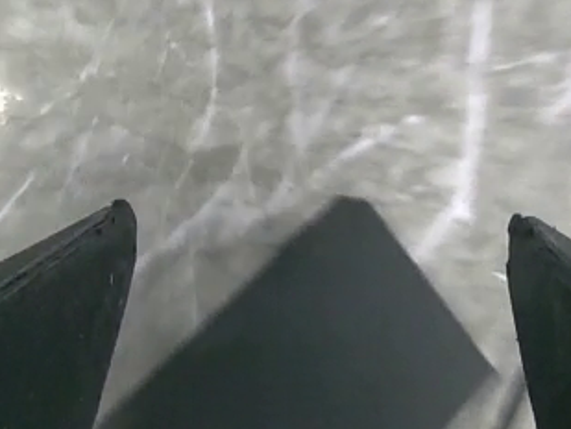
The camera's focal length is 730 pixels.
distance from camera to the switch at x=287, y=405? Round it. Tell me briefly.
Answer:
I'd estimate 11 inches.
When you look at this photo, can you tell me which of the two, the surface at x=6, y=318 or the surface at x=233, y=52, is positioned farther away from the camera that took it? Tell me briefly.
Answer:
My answer is the surface at x=233, y=52.
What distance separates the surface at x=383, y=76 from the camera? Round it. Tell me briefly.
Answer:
Approximately 12 inches.
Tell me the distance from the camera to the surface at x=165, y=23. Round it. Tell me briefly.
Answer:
10 inches.
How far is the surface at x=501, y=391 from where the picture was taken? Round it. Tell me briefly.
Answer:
About 13 inches.
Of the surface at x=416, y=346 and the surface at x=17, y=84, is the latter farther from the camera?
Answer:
No
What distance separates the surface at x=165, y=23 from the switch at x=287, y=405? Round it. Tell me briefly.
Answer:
roughly 6 inches
